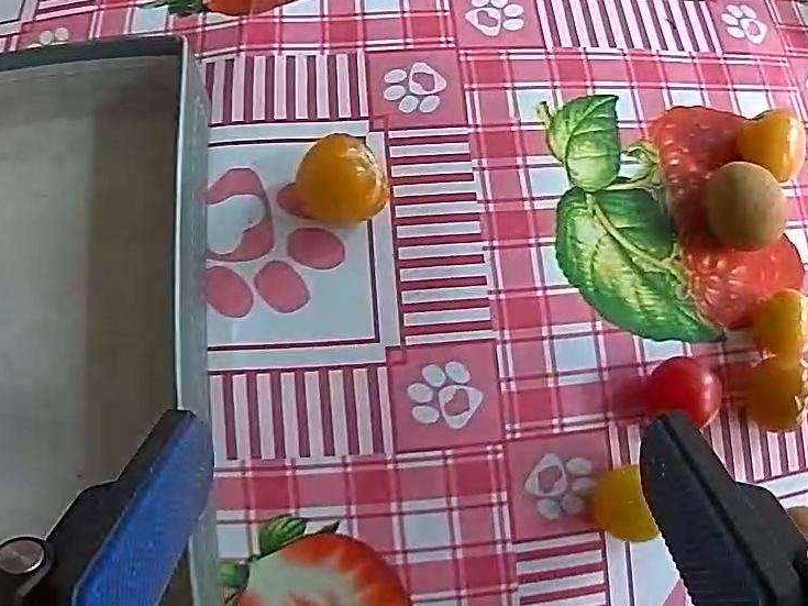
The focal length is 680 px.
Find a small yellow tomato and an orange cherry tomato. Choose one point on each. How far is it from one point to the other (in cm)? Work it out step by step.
Small yellow tomato: pixel (617, 506), depth ≈ 16.0 cm
Orange cherry tomato: pixel (342, 188), depth ≈ 17.7 cm
Offset in the image plane ≈ 10.8 cm
Depth offset = 17.7 − 16.0 = 1.7 cm
Straight-line distance = √(offset in the image plane² + depth offset²) = √(10.8² + 1.7²) = 10.9 cm
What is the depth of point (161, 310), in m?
0.178
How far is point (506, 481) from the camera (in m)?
0.174
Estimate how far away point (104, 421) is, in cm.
16.6
